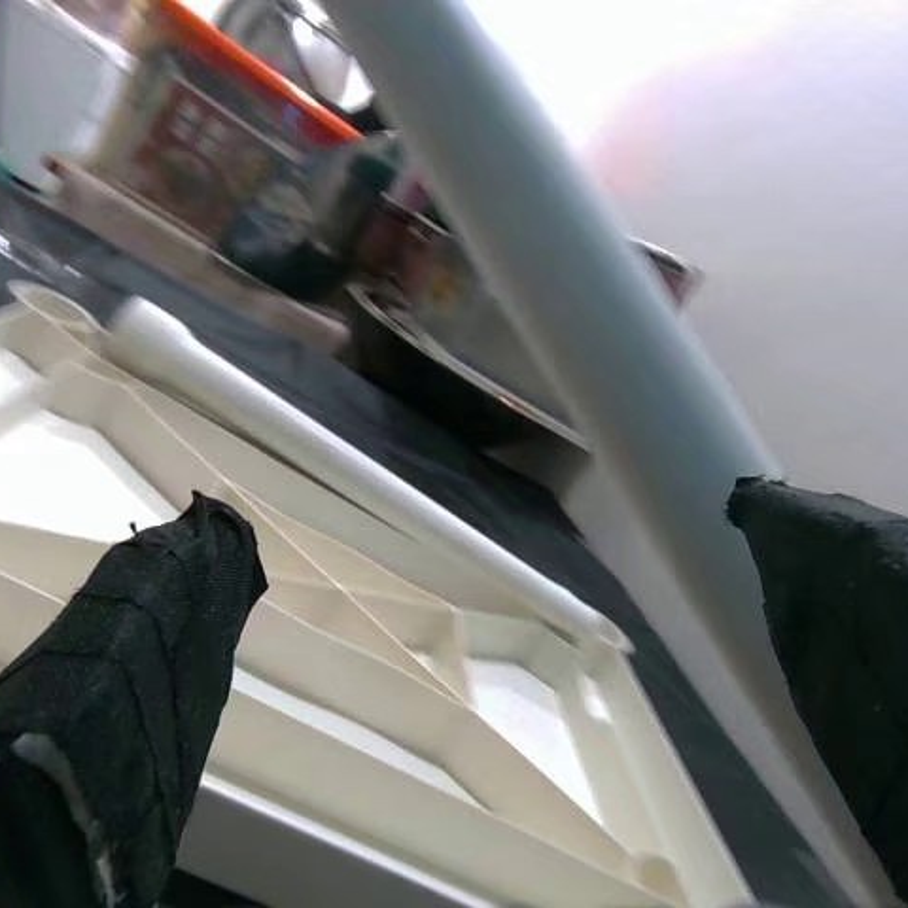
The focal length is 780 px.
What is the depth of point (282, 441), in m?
0.481
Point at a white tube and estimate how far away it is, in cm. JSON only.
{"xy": [443, 93], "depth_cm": 13.7}
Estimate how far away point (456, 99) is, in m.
0.137
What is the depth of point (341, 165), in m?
1.120
